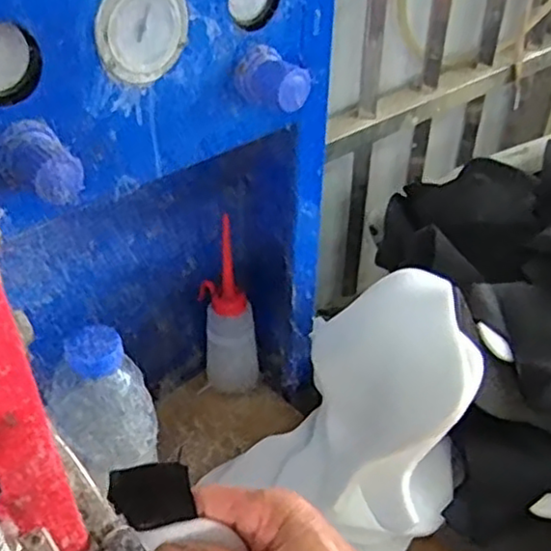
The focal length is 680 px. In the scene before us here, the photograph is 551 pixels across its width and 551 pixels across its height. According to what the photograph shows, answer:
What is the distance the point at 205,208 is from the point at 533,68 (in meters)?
0.561

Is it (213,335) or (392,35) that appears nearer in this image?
(213,335)

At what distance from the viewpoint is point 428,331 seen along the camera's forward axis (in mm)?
528

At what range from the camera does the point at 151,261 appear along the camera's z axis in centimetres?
61.5

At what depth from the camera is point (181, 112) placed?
0.423 m

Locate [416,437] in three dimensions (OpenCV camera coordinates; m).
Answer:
(0.102, 0.119, 0.501)

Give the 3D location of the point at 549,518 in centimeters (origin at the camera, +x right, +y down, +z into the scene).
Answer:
(20.3, 18.2, 51.6)

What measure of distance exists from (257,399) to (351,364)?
5.95 inches

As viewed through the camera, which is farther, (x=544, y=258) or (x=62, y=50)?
(x=544, y=258)

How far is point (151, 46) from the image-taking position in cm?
38.6

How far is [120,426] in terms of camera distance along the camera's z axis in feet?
1.652

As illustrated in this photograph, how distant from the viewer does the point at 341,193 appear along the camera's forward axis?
0.853 m

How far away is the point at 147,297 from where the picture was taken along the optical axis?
630 millimetres

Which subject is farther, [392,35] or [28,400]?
[392,35]

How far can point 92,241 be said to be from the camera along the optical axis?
1.835ft

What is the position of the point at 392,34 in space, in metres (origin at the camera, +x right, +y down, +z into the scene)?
(0.129, -0.270, 0.788)

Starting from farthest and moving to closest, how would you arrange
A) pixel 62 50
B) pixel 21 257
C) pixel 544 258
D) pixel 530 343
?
pixel 544 258
pixel 530 343
pixel 21 257
pixel 62 50

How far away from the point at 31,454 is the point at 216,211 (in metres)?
0.453

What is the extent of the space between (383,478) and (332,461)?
0.155ft

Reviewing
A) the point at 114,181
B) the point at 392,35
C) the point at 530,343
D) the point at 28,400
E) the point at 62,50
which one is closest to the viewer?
the point at 28,400

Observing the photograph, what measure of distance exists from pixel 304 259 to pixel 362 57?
0.262 m

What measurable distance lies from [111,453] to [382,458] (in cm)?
20.5

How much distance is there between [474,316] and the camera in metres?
0.612
